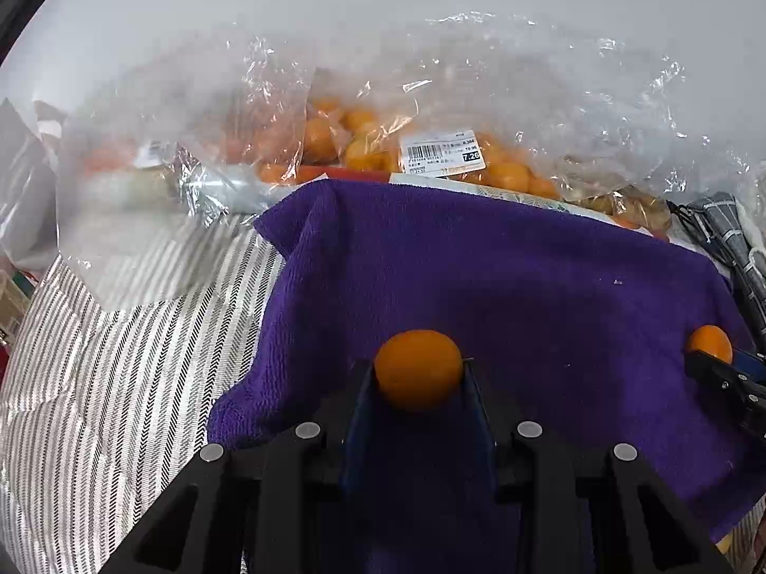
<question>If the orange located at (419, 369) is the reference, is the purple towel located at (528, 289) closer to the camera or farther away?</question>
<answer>Farther</answer>
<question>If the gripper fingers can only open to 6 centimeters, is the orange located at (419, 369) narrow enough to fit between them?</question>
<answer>Yep</answer>
